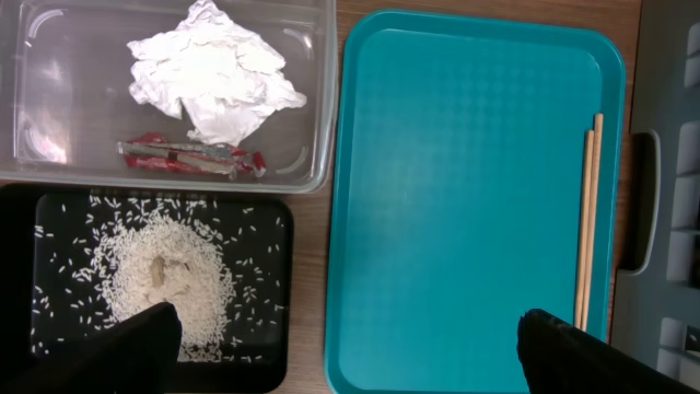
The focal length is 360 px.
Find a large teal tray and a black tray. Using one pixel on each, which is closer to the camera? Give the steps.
Large teal tray: at (475, 93), depth ≈ 38.2 cm
Black tray: at (35, 201), depth ≈ 34.7 cm
Comparison: 34.7 < 38.2
Closer: black tray
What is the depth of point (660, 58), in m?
0.373
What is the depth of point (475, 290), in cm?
38.6
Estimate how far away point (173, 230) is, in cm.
35.9
